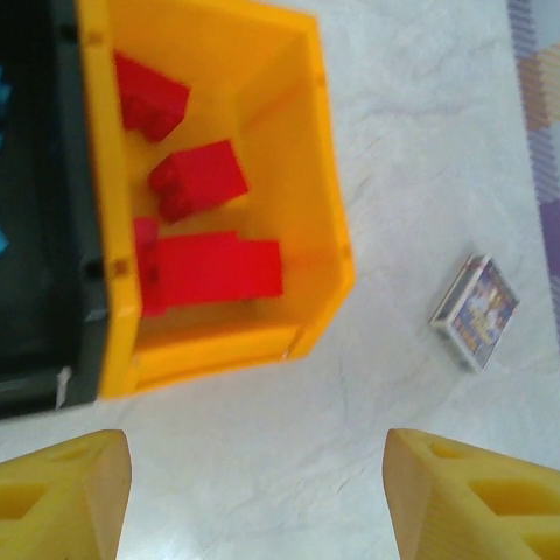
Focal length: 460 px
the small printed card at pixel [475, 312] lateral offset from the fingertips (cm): 18.2 right
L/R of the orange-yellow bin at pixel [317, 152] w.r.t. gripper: right
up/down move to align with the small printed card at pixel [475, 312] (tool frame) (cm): 11.4 down
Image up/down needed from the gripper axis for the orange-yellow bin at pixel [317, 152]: up
